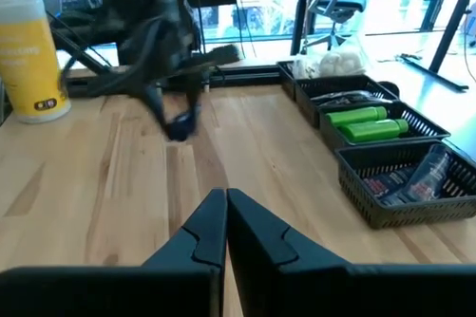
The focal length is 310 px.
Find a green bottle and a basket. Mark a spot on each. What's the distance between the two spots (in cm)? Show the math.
Green bottle: pixel (371, 131), depth ≈ 46.0 cm
Basket: pixel (390, 155), depth ≈ 42.5 cm
Offset in the image plane ≈ 3.5 cm
Depth offset = 46.0 - 42.5 = 3.5 cm
Distance = sqrt(offset in the image plane^2 + depth offset^2) = sqrt(3.5^2 + 3.5^2) = 4.9 cm
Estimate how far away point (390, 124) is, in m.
0.470
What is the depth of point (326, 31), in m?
3.444
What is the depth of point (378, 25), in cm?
355.7
